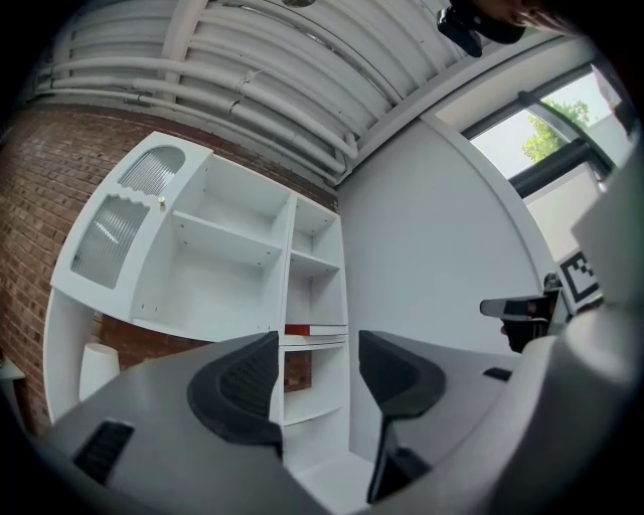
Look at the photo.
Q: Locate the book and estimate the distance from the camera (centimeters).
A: (302,330), 45.1 cm
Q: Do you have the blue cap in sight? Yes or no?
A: No.
